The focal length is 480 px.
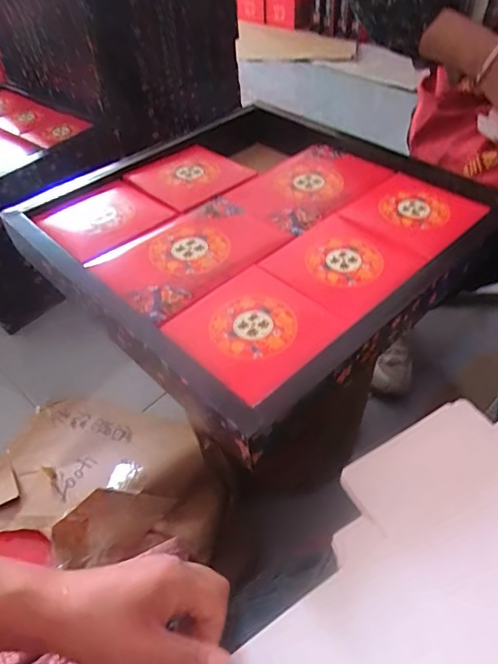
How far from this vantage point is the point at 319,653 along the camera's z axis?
29.5cm

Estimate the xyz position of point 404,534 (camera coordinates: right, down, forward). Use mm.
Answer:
(109, 141, 333)

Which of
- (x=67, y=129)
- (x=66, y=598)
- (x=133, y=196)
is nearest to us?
(x=66, y=598)

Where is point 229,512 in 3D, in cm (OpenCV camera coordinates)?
(-2.7, 25.2, 66.6)

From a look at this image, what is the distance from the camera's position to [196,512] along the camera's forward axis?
24.43 inches

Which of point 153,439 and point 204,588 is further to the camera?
point 153,439

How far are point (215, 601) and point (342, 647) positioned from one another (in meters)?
0.084

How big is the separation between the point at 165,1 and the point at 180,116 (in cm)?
28.8

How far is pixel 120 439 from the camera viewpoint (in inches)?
27.89

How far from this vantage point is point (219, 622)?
0.989 feet

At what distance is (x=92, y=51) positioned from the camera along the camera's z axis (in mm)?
1112

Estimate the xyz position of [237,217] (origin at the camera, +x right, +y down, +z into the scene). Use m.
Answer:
(-0.013, -0.137, 0.568)

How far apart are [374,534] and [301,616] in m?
0.073

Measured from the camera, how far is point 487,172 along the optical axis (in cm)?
70.4

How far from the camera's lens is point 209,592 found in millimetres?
302

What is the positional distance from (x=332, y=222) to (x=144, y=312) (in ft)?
0.791

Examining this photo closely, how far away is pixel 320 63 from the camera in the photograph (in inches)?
99.81

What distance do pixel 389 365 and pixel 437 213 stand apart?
425mm

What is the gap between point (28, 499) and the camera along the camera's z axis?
64.7 centimetres

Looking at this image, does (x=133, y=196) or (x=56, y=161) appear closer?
(x=133, y=196)

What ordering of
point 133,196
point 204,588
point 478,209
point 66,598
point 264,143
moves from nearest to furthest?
point 66,598 < point 204,588 < point 478,209 < point 133,196 < point 264,143

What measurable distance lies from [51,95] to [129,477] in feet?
3.475

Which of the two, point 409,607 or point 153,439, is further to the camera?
point 153,439
